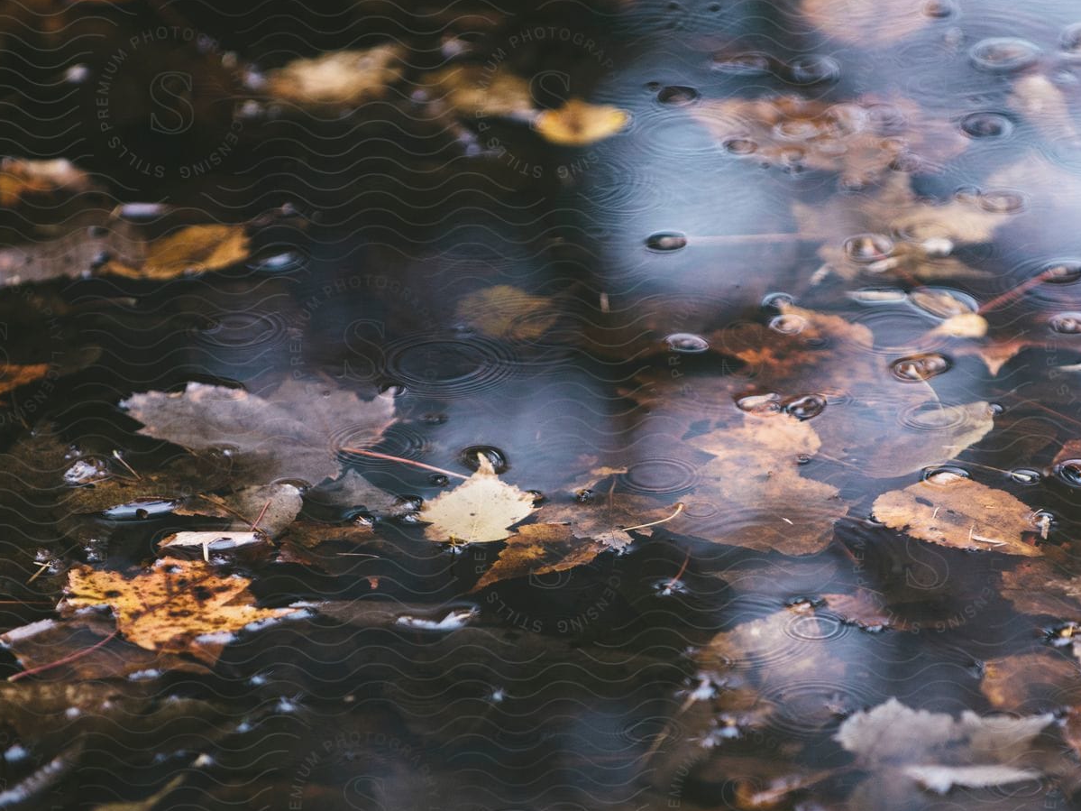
[request] Tell me if point column 72, row 92 is farther away than point column 541, row 520.
[reply] yes
[request] Looking at this photo, what's the depth of the thin stick at column 401, row 461?
[reply] Roughly 529 millimetres.
[request] how much farther is point column 160, row 293 compared to the golden leaf at column 170, row 604
[reply] About 121 millimetres further away.
[request] Depth of point column 889, row 486 from the viewer?
[reply] Approximately 512 millimetres.
